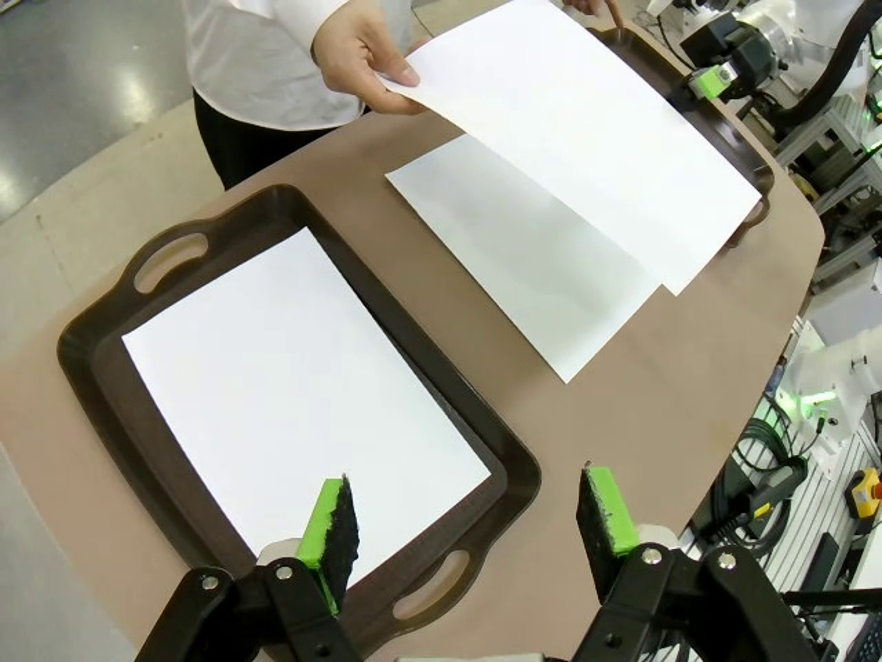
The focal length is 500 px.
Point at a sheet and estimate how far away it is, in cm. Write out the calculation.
Position in the image: (561, 282)
Edge pixels: (432, 152), (614, 333)
Size in pixels = √((614 - 432)² + (333 - 152)²) = 257 px
True size ≈ 29.3 cm
Depth = focal length × true size / size in pixels = 500 × 29.3 / 257 = 57.0 cm
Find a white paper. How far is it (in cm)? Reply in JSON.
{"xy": [283, 392], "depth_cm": 42.1}
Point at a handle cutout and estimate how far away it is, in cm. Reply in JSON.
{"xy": [190, 247], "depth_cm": 43.9}
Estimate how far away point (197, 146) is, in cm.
143.3
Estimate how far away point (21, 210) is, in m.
1.204
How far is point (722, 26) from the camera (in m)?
0.384
